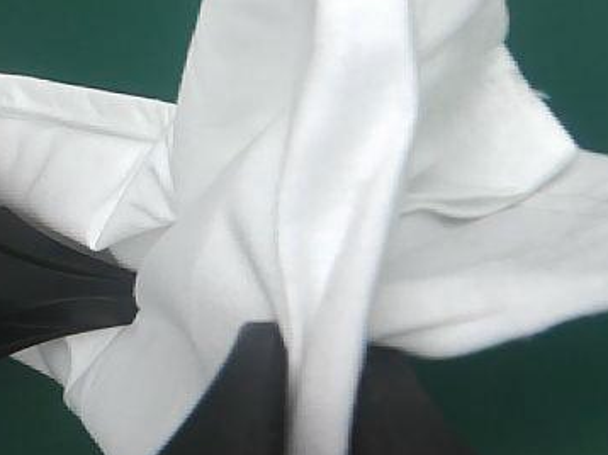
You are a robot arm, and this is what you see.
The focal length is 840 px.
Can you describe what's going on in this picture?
A crumpled piece of white fabric fills most of the view, with loose folds spreading out to the sides. Two dark gripper fingers at the bottom sit on either side of a fold, and another black part reaches in from the left. The background is plain dark green.
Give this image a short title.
Gripper handling crumpled white cloth
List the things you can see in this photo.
White cloth, black gripper parts, dark green surface
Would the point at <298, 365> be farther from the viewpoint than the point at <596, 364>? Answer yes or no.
no
